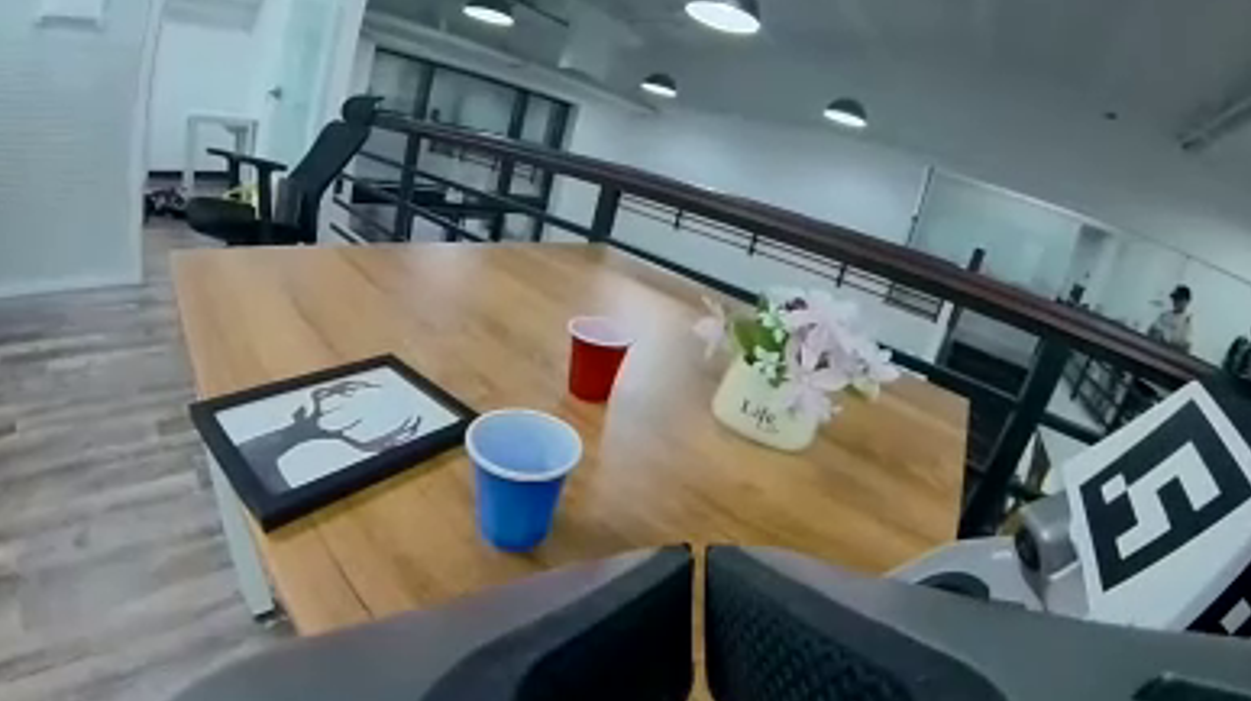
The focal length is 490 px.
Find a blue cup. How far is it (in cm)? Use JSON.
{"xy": [528, 457], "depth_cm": 33.1}
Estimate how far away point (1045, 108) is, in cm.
419.1
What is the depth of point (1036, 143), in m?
4.455
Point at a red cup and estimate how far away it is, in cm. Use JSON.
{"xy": [599, 340], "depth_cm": 50.4}
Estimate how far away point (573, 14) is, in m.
5.042
